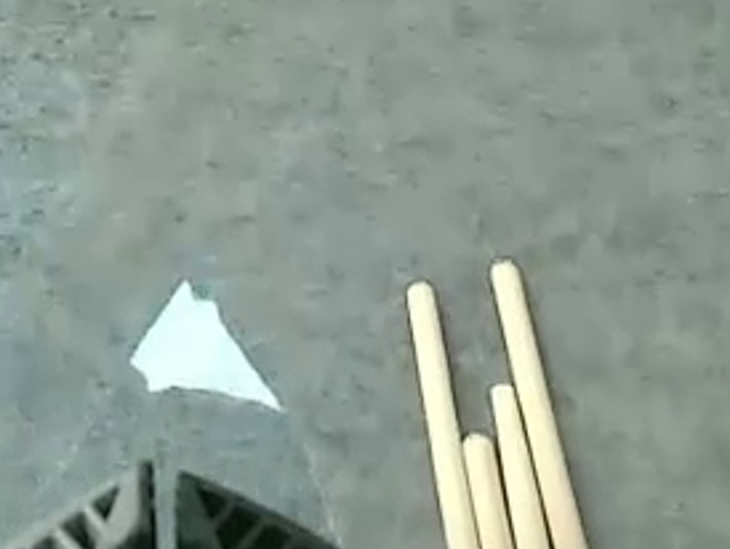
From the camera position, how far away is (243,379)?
9.60 inches

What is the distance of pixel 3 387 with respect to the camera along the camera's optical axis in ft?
0.82

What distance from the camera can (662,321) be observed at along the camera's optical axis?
0.794 feet

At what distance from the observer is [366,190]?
26.9 centimetres

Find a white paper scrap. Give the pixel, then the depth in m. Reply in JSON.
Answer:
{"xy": [195, 347], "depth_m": 0.249}

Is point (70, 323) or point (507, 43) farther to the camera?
point (507, 43)

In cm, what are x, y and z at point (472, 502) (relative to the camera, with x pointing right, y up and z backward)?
(2.0, -4.1, -22.1)

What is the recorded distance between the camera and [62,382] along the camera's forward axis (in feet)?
0.81

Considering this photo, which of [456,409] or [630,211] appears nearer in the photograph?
[456,409]

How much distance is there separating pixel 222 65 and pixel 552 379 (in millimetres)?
119

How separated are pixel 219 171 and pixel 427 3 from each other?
0.229 ft

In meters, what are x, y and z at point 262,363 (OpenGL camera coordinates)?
(-0.021, -0.018, -0.246)

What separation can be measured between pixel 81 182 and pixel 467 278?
9.5 centimetres

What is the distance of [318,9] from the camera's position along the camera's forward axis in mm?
305

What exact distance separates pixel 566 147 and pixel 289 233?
0.06 metres

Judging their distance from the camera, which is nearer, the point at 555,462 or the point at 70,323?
the point at 555,462

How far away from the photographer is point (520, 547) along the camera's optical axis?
214 millimetres

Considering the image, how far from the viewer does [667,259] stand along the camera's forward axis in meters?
0.25
